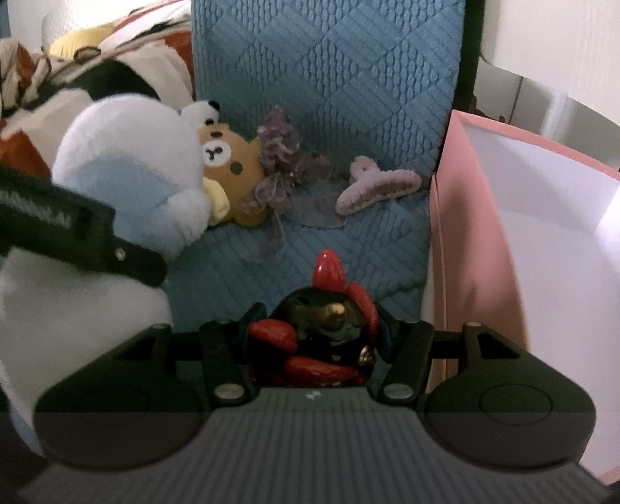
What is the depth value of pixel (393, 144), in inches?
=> 12.7 inches
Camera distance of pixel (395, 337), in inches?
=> 3.8 inches
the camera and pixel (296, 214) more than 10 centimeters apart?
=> Yes
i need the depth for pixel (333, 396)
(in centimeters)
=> 5.8 centimeters
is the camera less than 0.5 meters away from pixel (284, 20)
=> Yes
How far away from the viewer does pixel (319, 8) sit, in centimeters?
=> 23.3 centimeters
